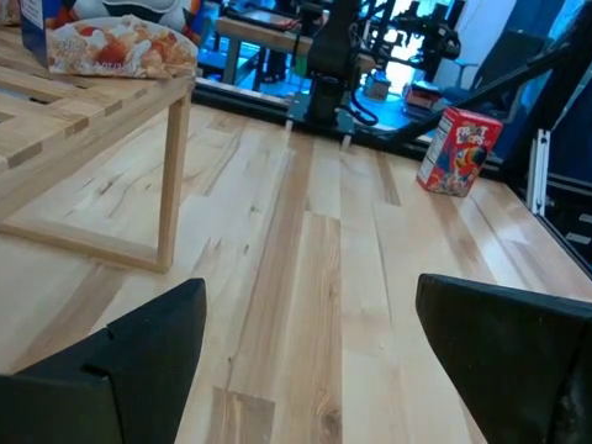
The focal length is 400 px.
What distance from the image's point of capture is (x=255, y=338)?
0.30 m

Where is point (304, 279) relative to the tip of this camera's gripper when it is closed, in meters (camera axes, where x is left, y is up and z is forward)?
(-0.003, -0.034, 0.267)

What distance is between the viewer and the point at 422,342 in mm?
345

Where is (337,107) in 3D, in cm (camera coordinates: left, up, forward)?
(-7.4, 20.8, 73.7)

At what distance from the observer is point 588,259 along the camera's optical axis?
847 mm

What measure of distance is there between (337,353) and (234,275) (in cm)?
11.2

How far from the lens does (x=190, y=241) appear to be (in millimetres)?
381

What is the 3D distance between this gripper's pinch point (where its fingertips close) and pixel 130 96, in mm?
128

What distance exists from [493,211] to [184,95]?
553mm

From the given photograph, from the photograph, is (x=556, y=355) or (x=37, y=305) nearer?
(x=556, y=355)

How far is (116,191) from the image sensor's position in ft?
1.37

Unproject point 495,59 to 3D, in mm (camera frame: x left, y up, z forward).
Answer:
(-1723, 1408, 3552)

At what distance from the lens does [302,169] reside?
1.970ft

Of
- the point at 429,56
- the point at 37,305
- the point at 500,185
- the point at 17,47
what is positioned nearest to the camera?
the point at 17,47

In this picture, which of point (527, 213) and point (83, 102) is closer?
point (83, 102)

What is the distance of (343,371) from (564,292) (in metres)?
0.34

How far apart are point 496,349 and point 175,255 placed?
1.036 feet

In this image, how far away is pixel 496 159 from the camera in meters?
0.80

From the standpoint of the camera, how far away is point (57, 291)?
11.24 inches

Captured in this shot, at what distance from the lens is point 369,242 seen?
468 millimetres

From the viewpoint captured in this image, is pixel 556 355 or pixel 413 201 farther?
pixel 413 201

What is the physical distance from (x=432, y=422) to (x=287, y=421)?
10.4 centimetres

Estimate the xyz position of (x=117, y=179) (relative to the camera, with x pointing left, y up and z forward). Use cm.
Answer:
(20.2, 4.8, 44.1)

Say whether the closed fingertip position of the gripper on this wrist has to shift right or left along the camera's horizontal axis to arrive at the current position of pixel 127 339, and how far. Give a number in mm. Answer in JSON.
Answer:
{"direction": "left", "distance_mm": 33}

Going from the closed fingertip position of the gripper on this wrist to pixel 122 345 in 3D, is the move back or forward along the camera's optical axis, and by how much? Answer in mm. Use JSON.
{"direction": "back", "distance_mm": 44}

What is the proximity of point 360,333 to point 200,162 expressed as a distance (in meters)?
0.32

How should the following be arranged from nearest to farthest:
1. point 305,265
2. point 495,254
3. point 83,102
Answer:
point 83,102, point 305,265, point 495,254
